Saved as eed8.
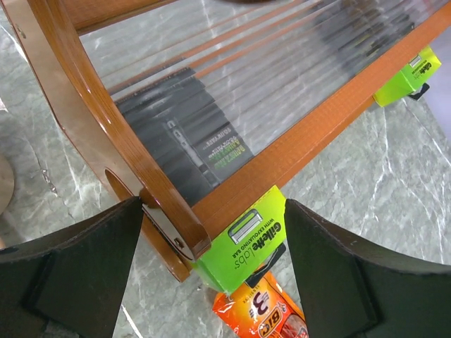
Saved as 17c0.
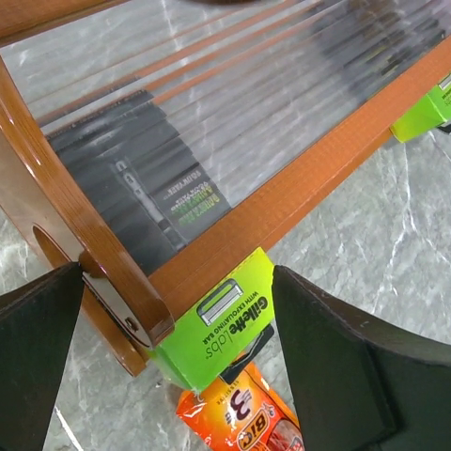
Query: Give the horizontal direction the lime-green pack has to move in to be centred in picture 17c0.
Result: left
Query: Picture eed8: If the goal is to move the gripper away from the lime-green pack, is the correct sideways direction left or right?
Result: left
